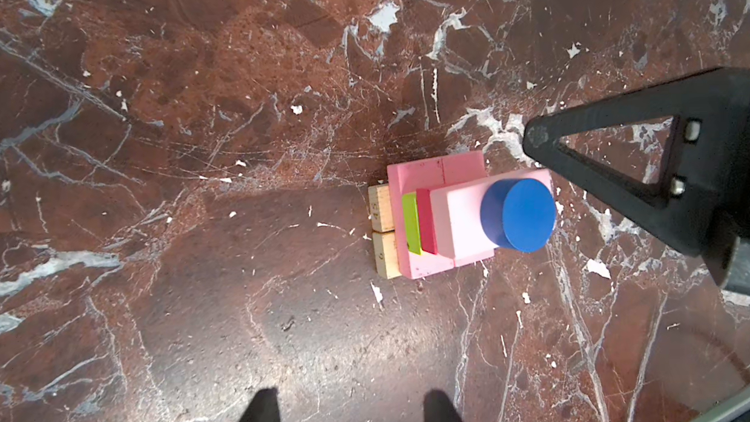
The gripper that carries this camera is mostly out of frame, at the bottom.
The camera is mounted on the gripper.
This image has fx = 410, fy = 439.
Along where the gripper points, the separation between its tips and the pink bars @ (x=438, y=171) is 5.8 inches.
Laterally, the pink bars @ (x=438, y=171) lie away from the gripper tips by 1.9 inches right.
